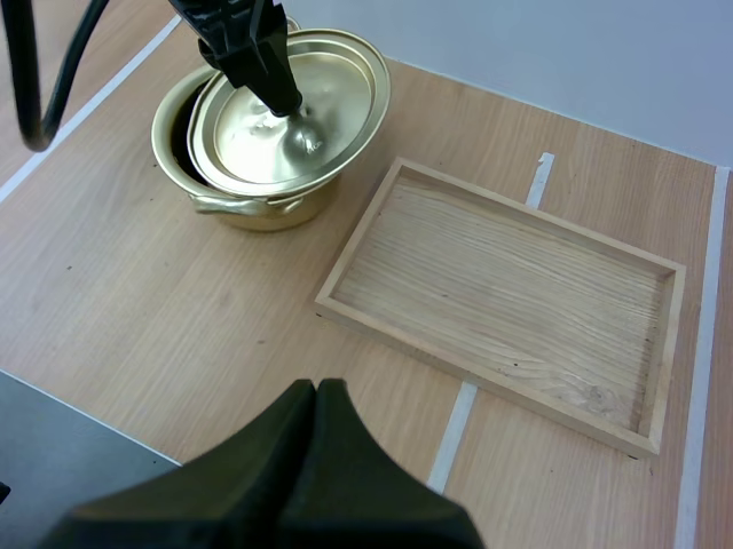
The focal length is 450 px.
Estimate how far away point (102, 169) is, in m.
0.417
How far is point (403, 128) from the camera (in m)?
0.449
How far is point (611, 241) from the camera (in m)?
0.369
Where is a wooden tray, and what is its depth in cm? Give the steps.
Pixel: (504, 297)
Endpoints: (357, 224), (670, 366)
Apparent span = sqrt((670 - 357)^2 + (366 - 224)^2) = 344 px
Real span: about 26.0 cm
Distance = focal length * real span / apparent span = 450 * 26.0 / 344 = 34.0 cm
